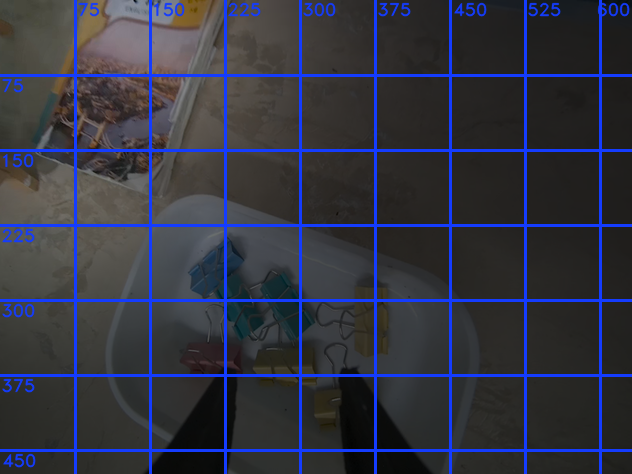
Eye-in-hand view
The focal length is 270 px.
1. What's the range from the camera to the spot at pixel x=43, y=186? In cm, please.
28.8 centimetres
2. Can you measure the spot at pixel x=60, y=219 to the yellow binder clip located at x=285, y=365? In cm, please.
30.4 centimetres
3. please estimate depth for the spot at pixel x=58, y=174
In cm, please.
28.8 centimetres
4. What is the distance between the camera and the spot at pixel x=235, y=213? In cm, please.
20.1 centimetres
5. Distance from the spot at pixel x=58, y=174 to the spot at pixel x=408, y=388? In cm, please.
43.3 centimetres
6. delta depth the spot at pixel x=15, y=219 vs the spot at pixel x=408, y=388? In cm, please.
5.2 centimetres
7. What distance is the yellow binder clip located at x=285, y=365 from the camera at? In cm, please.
22.3 centimetres
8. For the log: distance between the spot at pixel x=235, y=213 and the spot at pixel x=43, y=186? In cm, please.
28.4 centimetres
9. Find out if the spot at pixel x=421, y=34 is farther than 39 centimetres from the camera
No
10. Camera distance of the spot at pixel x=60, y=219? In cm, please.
28.1 centimetres
